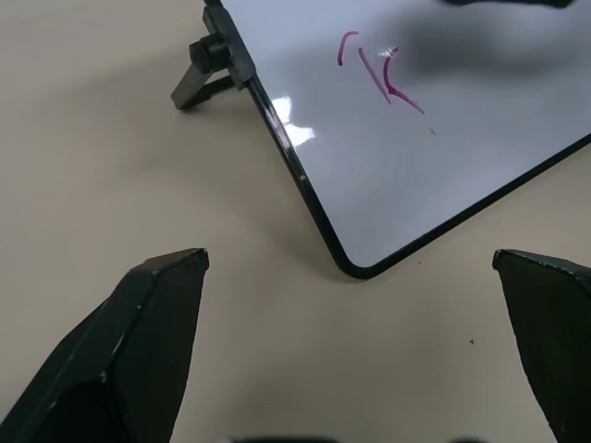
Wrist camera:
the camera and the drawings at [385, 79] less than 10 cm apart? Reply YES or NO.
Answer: NO.
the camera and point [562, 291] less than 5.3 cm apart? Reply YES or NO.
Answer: NO.
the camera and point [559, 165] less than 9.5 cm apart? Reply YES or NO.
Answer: NO.
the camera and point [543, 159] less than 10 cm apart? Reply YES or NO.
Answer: NO.
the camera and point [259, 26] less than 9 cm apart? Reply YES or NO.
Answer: NO.
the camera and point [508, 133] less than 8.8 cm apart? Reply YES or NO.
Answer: NO.
